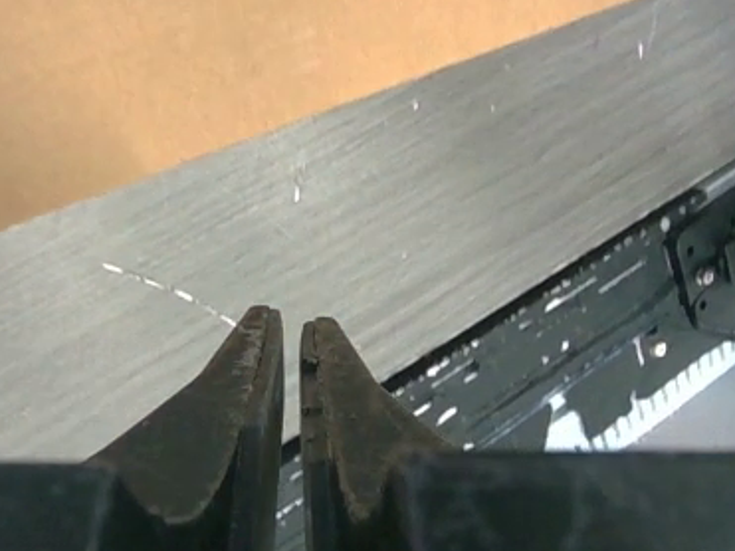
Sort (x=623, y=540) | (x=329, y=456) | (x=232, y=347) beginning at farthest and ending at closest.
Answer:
1. (x=232, y=347)
2. (x=329, y=456)
3. (x=623, y=540)

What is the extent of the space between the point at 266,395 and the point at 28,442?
1.020 feet

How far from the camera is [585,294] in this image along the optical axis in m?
0.527

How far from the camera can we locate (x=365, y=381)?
106mm

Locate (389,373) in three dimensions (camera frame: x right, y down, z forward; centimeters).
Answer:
(1.1, 5.2, 46.8)

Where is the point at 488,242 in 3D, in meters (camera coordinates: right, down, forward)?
(0.066, -0.019, 0.482)

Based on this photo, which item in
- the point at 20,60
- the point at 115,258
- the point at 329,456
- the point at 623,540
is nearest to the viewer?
the point at 623,540

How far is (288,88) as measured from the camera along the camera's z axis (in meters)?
0.206

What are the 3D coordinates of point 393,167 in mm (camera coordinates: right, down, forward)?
(12, -56, 441)

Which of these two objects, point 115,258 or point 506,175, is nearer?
point 115,258

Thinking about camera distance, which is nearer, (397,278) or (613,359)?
(397,278)

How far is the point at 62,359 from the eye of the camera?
1.231 ft

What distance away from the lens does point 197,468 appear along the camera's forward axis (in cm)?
7.8

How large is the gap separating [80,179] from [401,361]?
0.995ft

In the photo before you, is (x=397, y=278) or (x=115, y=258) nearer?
(x=115, y=258)

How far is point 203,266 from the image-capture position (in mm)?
399

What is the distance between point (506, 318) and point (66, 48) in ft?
1.188

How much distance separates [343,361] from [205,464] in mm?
36

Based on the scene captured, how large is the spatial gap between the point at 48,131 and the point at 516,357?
372mm

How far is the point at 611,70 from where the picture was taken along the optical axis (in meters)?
0.501

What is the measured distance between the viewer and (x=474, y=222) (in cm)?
47.5

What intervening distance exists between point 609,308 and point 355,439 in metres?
0.475

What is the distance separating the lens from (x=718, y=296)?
576 millimetres
